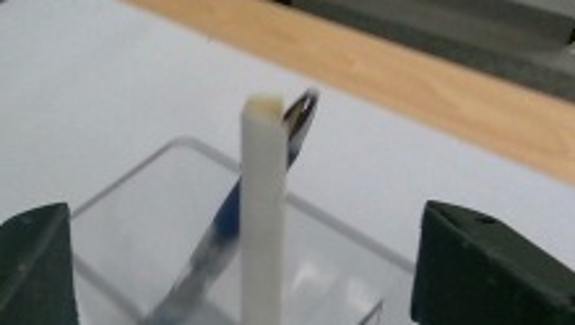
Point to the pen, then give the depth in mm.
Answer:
[217, 240], 187 mm

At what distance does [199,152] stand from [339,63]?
272 mm

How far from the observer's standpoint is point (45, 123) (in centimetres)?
36.3

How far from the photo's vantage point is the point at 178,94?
0.39 meters

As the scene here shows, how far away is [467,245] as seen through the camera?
0.293 ft

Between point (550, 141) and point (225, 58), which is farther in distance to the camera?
point (225, 58)

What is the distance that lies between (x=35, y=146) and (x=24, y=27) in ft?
0.53

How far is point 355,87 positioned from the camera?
42.6 cm

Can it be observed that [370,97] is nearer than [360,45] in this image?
Yes

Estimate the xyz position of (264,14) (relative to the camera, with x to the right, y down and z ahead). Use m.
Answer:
(-0.023, -0.128, 0.506)

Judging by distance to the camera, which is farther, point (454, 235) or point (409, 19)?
point (409, 19)

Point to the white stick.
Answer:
(264, 276)

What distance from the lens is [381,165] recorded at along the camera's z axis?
0.34 m

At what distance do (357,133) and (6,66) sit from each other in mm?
268

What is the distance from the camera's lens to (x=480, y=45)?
157.5 centimetres

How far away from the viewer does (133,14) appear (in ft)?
1.53

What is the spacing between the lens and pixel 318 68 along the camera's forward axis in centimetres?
44.5

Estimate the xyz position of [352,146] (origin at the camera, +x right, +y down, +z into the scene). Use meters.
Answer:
(0.037, -0.009, 0.349)

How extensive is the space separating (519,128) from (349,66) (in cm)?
12.5
